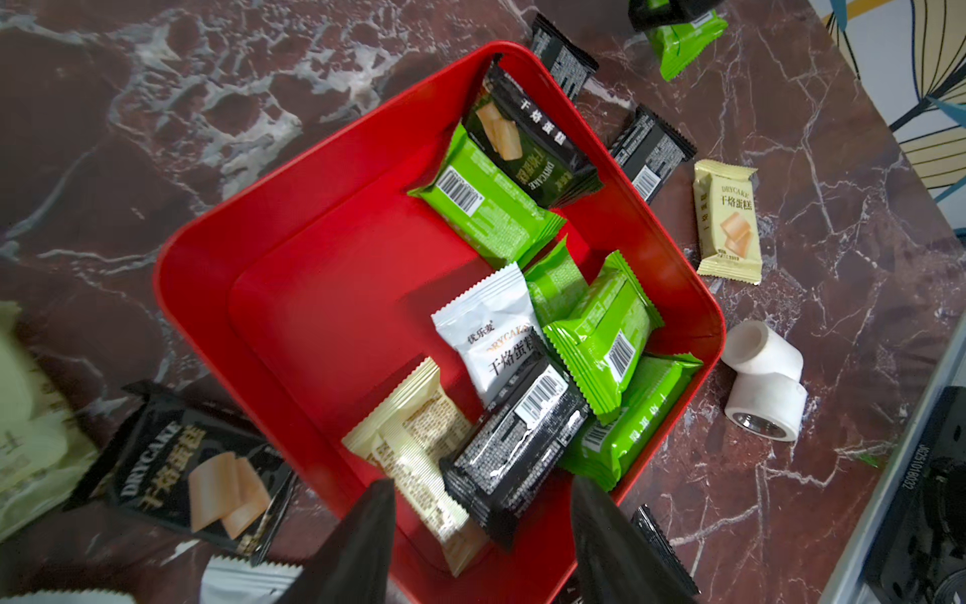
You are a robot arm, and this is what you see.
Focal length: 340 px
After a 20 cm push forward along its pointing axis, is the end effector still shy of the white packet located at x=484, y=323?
No
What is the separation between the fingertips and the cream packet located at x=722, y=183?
That's about 27.3 cm.
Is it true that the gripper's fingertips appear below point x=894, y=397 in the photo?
Yes.
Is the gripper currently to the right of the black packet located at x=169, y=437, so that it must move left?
Yes
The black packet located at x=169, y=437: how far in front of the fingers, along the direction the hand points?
Around 3.7 cm to go.
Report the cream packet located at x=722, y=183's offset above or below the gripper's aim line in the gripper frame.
Move 4.7 cm up.
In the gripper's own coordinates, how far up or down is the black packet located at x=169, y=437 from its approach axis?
The gripper should go 2.0 cm down.
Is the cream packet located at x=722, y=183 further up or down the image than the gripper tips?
The cream packet located at x=722, y=183 is further up in the image.
